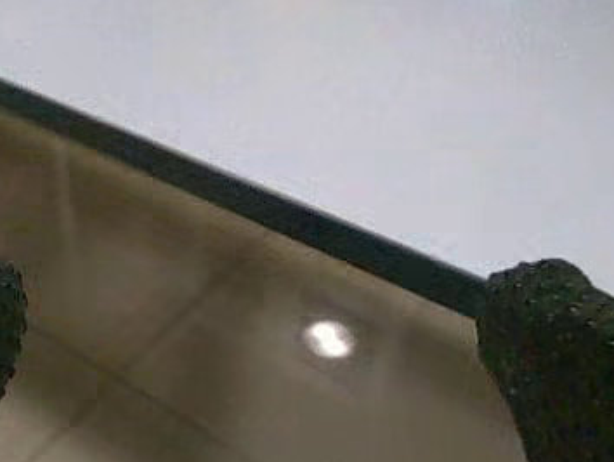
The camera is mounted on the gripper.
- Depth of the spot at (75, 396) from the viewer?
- It's about 98.1 centimetres away.
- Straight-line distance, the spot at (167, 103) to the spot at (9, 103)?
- It's about 7.0 centimetres.
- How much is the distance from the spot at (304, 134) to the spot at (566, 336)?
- Looks like 18.7 centimetres.
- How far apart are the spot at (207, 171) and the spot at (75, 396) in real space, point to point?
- Best guess: 84.1 centimetres.
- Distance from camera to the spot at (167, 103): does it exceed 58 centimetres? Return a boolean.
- false
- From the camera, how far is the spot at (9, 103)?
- Approximately 28.0 centimetres.
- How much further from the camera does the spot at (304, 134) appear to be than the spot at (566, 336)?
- 17.7 centimetres, approximately.
